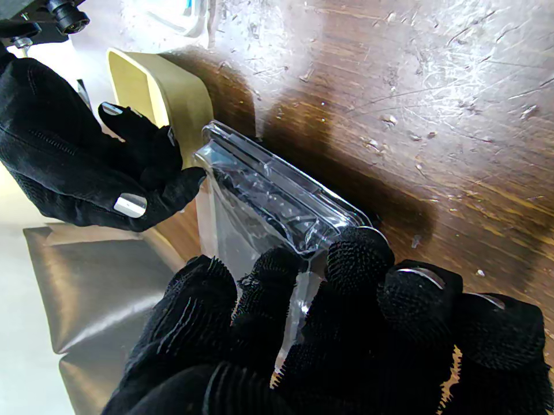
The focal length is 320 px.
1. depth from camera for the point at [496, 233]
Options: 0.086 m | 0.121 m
0.121 m
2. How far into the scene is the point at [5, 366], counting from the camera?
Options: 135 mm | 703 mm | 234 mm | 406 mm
406 mm
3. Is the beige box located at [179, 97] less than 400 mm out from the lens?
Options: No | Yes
Yes
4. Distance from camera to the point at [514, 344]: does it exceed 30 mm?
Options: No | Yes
Yes
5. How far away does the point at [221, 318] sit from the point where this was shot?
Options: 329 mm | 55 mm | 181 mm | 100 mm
100 mm
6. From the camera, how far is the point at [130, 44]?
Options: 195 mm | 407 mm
407 mm
